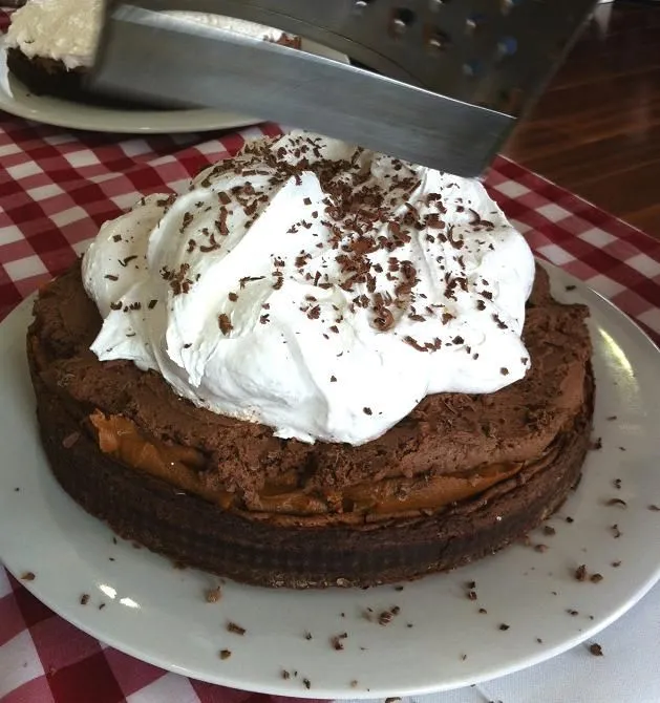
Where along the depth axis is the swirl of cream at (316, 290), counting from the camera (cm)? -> 52.8 centimeters.
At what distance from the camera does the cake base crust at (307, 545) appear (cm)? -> 51.1 centimeters.
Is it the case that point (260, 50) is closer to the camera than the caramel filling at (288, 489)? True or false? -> True.
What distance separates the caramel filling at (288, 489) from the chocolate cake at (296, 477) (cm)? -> 0.6 centimeters.
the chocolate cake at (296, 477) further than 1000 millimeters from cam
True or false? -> False.
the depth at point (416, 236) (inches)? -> 22.2 inches.
